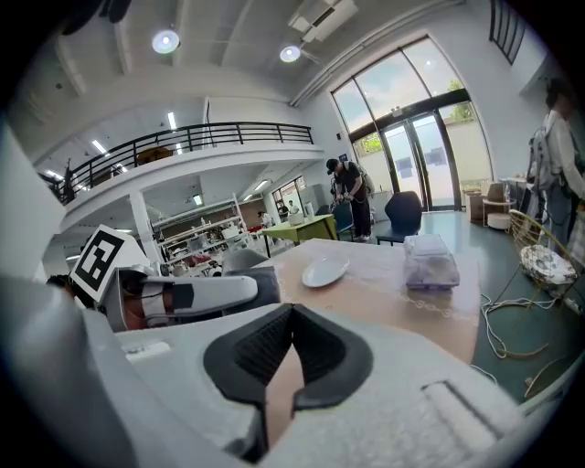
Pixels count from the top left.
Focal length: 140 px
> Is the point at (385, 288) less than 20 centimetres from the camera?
nope
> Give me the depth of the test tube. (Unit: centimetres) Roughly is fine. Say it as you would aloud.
no test tube in this image
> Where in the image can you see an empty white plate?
(324, 271)
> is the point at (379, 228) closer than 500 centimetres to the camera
yep
